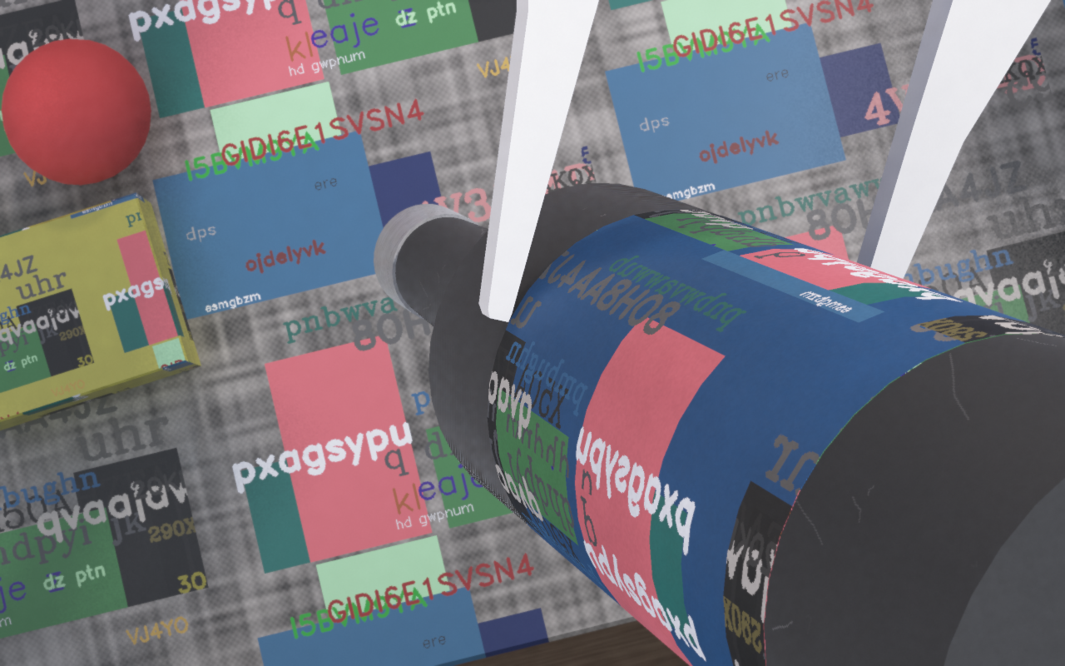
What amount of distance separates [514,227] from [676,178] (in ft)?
1.29

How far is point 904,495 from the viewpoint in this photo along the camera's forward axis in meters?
0.23

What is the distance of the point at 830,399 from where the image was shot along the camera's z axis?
25.3cm

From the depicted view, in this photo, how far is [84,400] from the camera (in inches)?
27.69

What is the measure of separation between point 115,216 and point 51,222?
0.082 ft

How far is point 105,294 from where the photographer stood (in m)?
0.69

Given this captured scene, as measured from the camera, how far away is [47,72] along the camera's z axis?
671 millimetres

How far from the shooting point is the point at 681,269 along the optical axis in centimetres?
31.3

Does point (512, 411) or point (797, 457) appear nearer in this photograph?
point (797, 457)

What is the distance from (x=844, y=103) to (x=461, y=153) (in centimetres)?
15.7

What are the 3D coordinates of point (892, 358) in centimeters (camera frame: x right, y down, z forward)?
(5.1, 0.4, 25.3)

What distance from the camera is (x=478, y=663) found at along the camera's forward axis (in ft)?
4.51

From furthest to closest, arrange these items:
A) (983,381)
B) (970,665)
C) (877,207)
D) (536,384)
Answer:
(877,207) → (536,384) → (983,381) → (970,665)

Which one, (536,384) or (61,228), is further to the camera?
(61,228)

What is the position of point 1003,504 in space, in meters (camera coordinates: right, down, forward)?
(0.057, 0.021, 0.214)

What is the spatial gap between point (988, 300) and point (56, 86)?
1.232 feet

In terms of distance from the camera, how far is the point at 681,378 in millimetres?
285
